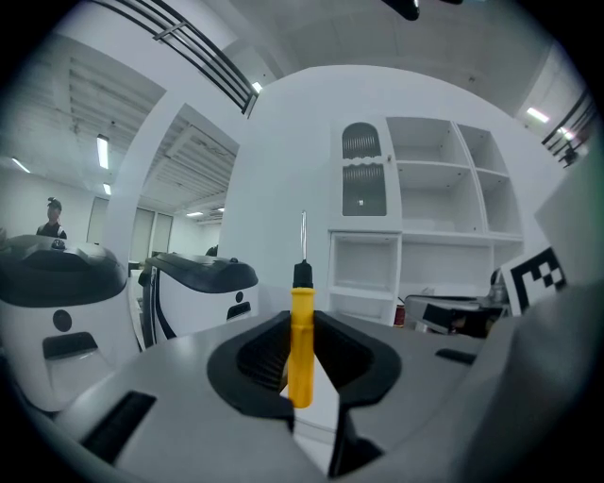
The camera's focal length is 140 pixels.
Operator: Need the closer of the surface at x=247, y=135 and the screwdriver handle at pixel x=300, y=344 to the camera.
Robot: The screwdriver handle at pixel x=300, y=344 is nearer.
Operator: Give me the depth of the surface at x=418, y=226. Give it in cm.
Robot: About 66.4 cm.
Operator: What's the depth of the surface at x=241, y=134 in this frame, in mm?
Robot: Maybe 1475 mm.
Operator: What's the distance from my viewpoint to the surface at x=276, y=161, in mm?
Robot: I'd say 1158 mm.
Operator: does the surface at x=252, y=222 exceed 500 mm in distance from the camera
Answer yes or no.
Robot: Yes
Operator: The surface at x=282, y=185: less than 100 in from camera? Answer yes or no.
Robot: Yes
